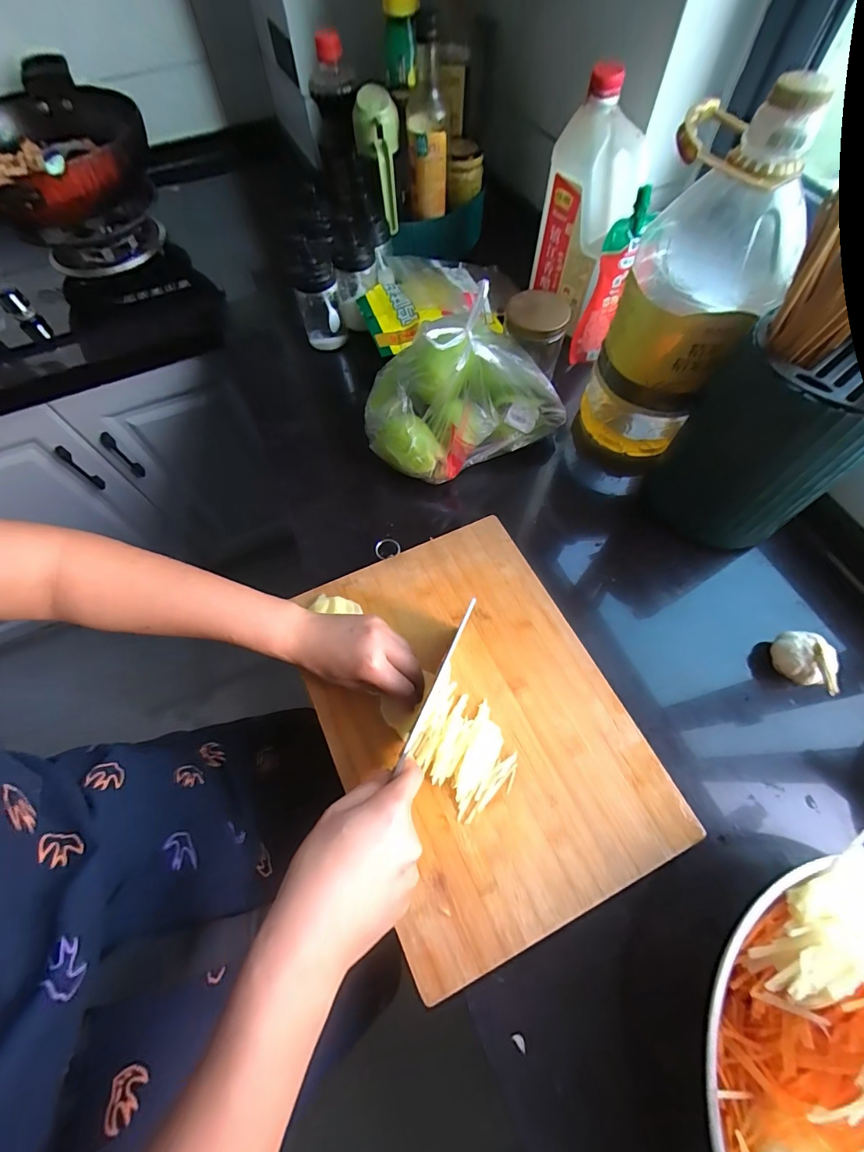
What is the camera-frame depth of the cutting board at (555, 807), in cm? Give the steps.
Edges: (352, 572), (569, 925)
Actual span across the line of sight ≈ 41.3 cm
Span in pixels = √((569 - 352)² + (925 - 572)²) = 414 px
Focal length ≈ 430 px
Depth = focal length × actual span / span in pixels = 430 × 41.3 / 414 = 42.9 cm
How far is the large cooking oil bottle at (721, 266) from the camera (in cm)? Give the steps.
Edges: (784, 72), (643, 461)
Actual span across the line of sight ≈ 46.7 cm
Span in pixels = √((784 - 643)² + (461 - 72)²) = 414 px
Depth = focal length × actual span / span in pixels = 430 × 46.7 / 414 = 48.5 cm
